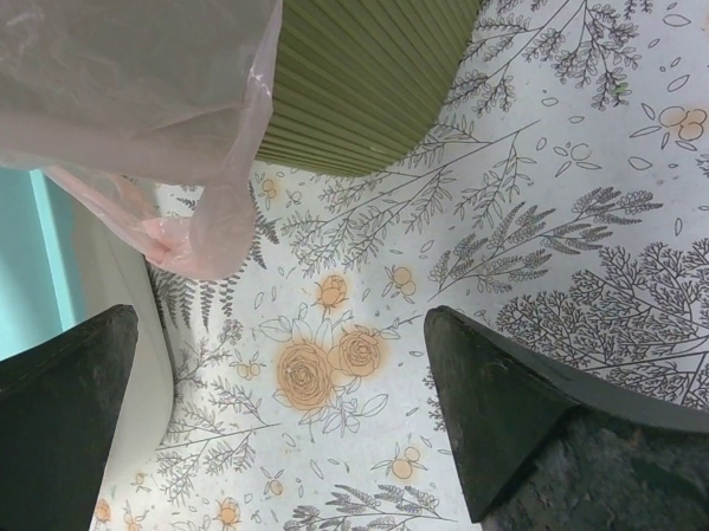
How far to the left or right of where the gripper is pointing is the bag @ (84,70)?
Left by 3.3cm.
